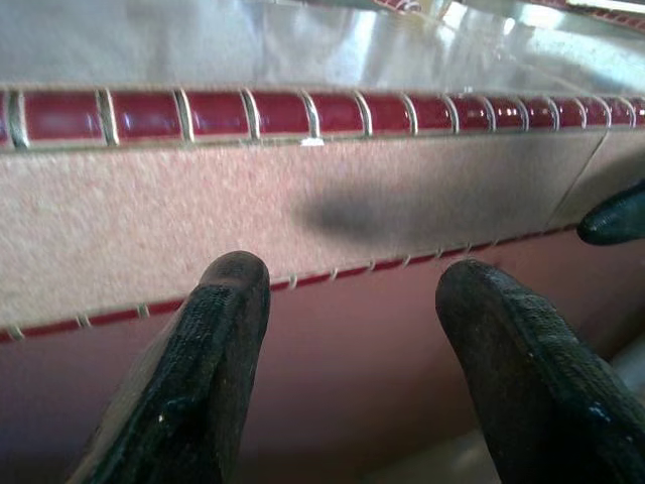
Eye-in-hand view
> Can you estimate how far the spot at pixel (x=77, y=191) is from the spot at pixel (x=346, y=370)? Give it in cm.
27.5
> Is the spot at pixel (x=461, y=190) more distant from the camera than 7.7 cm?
Yes.
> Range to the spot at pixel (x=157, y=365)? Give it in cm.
6.0
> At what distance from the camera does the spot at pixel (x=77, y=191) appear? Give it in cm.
10.8
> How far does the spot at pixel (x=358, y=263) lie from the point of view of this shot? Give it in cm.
18.5
